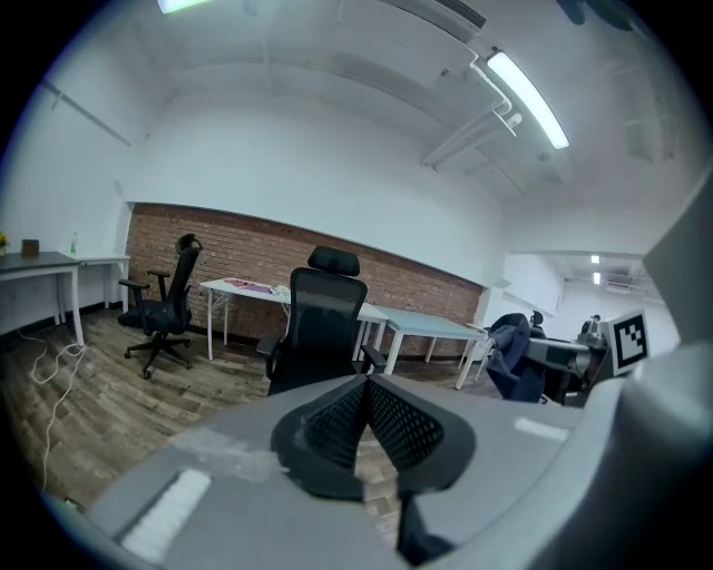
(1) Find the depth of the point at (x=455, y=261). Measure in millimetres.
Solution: 2127mm
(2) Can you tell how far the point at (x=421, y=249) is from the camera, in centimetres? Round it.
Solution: 196cm
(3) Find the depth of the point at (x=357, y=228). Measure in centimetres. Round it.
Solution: 171cm
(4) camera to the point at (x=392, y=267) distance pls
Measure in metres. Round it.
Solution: 2.02m
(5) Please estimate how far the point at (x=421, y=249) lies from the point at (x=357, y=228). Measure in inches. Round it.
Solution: 33in
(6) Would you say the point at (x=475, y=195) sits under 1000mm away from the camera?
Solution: No
